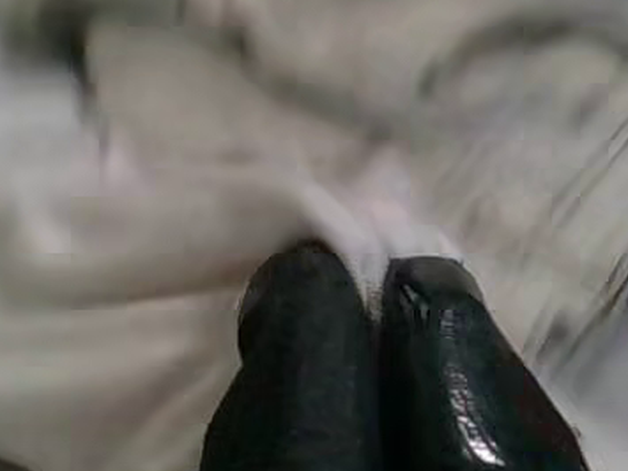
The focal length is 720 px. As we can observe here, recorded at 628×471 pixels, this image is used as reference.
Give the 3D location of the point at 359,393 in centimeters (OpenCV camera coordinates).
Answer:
(0.4, 1.4, 6.5)

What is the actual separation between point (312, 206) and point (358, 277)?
0.02 metres

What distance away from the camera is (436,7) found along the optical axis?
1.119 feet

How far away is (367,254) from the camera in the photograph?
91 mm

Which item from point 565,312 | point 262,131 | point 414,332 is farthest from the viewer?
point 262,131

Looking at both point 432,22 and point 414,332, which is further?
point 432,22

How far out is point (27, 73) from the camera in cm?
36.2

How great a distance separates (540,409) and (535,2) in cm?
33.1

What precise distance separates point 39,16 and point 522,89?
0.24m

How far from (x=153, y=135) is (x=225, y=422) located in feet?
0.81

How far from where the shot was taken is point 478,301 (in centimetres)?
8.0

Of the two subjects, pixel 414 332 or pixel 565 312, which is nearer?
pixel 414 332

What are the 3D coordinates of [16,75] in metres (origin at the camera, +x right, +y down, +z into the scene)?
(-0.148, -0.080, 0.358)

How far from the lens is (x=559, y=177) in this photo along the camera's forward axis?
28.4cm

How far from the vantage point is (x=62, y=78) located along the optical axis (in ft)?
1.18

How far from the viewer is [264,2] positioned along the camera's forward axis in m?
0.33

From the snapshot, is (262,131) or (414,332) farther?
(262,131)

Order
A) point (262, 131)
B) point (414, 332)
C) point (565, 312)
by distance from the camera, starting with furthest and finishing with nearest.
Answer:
point (262, 131), point (565, 312), point (414, 332)

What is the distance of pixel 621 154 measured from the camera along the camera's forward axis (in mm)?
293

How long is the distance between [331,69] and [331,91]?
0.039 feet

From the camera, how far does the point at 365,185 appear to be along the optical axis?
0.29m

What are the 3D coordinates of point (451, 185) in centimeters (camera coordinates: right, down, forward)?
(5.4, -2.0, 28.3)
